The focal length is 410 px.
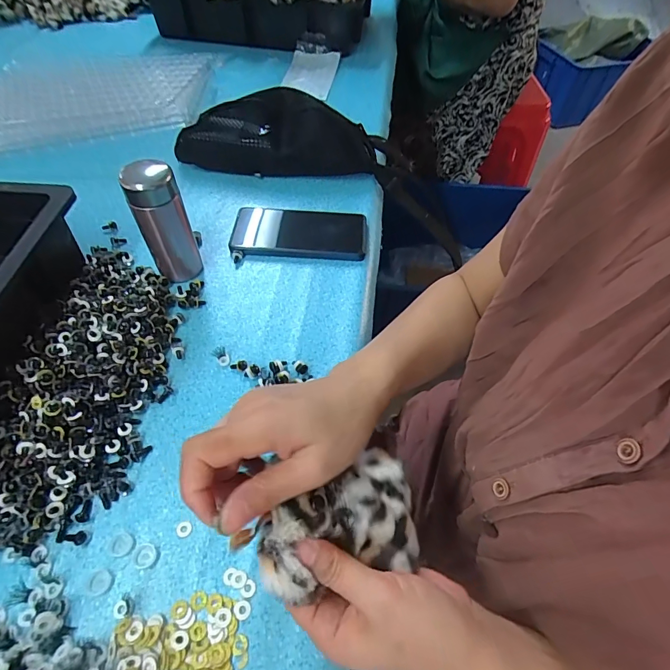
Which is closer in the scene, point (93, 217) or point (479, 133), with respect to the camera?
point (93, 217)

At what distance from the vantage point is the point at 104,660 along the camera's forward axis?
270mm

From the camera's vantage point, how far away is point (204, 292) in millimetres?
465

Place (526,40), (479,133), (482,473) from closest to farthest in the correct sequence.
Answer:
(482,473) < (526,40) < (479,133)

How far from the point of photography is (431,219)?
1.529 meters

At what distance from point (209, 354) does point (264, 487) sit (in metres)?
0.218

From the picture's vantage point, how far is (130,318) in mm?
407

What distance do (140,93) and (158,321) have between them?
38.7 centimetres

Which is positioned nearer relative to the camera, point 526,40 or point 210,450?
point 210,450

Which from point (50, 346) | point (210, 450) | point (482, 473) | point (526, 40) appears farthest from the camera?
point (526, 40)

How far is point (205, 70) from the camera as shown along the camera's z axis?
682 millimetres

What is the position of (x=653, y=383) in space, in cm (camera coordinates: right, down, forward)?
(15.9, 2.4, 20.4)

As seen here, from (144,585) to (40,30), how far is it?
99.3cm

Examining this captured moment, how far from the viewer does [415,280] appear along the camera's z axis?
1.643m

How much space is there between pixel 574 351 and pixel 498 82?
1.277 metres

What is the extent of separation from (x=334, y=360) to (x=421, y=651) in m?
0.252

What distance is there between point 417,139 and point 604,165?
4.323ft

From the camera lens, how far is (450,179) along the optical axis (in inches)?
56.88

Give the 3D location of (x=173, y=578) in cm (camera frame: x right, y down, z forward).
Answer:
(-11.9, 18.1, 30.2)

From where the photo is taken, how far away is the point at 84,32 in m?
0.783

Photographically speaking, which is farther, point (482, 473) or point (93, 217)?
point (93, 217)

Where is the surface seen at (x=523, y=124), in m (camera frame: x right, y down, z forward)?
(0.635, -0.710, 1.372)

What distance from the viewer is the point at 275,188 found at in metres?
0.591
